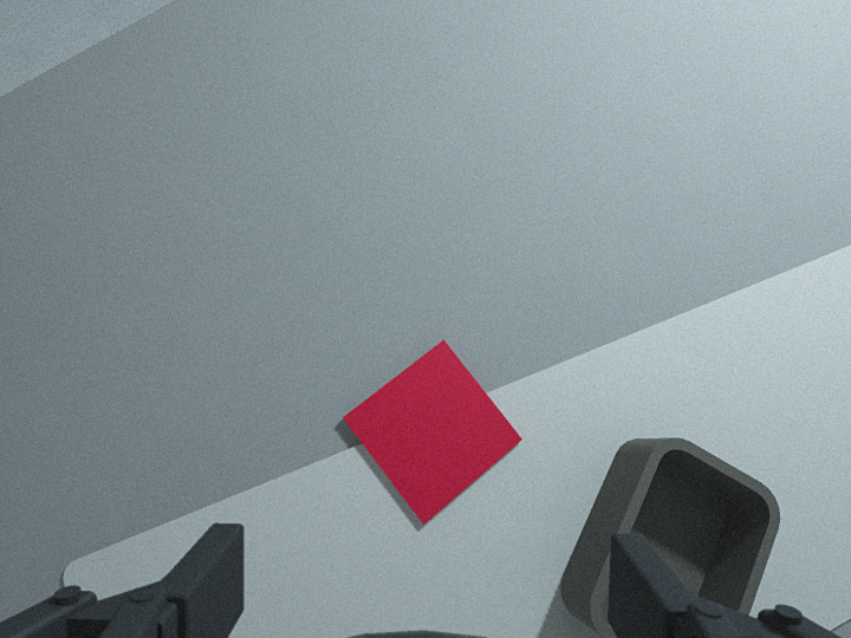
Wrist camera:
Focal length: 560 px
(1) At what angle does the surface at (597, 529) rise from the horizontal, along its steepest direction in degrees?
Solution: ~90 deg.
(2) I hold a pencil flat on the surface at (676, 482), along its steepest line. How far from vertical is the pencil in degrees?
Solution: ~90 deg.
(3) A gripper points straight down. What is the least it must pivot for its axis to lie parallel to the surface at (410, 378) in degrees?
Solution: ~90 deg.
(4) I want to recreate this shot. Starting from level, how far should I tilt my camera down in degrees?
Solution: ~75 deg.
